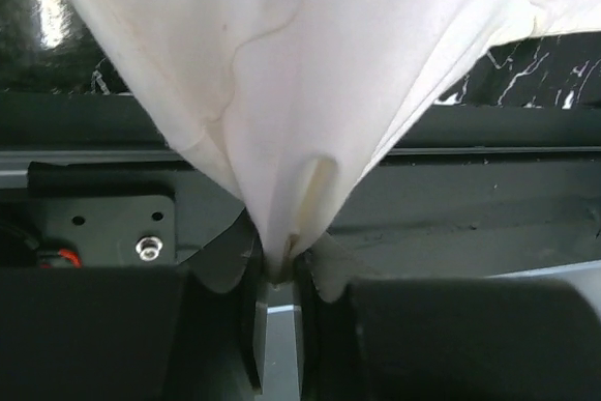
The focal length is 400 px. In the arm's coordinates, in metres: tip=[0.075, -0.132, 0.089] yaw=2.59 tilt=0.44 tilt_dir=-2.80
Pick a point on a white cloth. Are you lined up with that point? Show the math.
White cloth: at (282, 35)
Going straight down, the gripper lands at: (239, 118)
Gap right in the image ≈ 0.023 m
Gap up in the image ≈ 0.042 m
Image right, in the arm's axes = (cos(yaw), sin(yaw)) = (cos(2.59), sin(2.59)) = (-0.852, 0.524)
Image up, in the arm's axes = (-sin(yaw), cos(yaw)) = (-0.524, -0.852)
Move = gap right × image right + gap up × image up = 0.023 × (-0.852, 0.524) + 0.042 × (-0.524, -0.852) = (-0.042, -0.024) m
New position = tip + move = (0.075, -0.132) + (-0.042, -0.024) = (0.033, -0.156) m
Distance to move = √((-0.042)² + (-0.024)²) = 0.048 m
Lined up (within 0.02 m)? 0.048 ≥ 0.02, so no
